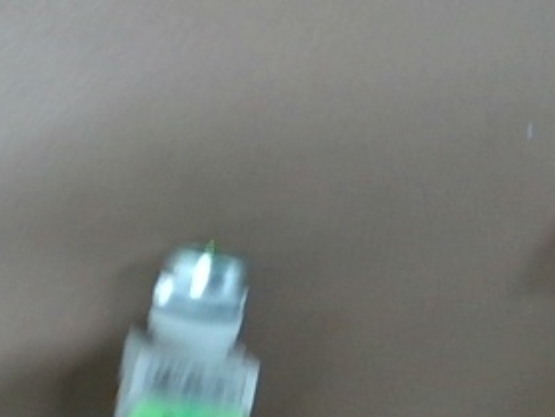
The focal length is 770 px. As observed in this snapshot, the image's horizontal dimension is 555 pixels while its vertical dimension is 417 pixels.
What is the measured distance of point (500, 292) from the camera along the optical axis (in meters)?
0.29

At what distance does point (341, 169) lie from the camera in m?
0.26

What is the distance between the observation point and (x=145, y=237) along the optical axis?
0.24 meters

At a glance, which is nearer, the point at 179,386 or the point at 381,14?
the point at 179,386

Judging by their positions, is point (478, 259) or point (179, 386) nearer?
point (179, 386)

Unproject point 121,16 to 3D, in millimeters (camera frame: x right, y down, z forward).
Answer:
(-49, -60, 235)

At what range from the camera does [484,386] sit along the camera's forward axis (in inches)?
11.31

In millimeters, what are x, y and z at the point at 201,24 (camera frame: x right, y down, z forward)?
(-25, -58, 244)

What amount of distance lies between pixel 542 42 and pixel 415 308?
0.10 meters

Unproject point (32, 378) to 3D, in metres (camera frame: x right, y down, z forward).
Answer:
(-0.078, 0.055, 0.238)

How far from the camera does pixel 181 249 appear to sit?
0.815ft

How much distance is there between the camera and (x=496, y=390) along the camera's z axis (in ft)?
0.95

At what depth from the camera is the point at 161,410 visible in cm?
21.3

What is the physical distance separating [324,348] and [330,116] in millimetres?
78

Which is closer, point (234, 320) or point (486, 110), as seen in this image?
point (234, 320)

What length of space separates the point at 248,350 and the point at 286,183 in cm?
5.7

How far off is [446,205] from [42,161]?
138mm

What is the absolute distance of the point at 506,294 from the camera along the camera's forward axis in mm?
286

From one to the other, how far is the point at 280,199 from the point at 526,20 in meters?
0.11

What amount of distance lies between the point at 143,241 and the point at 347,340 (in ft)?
0.26

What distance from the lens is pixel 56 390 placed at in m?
0.24
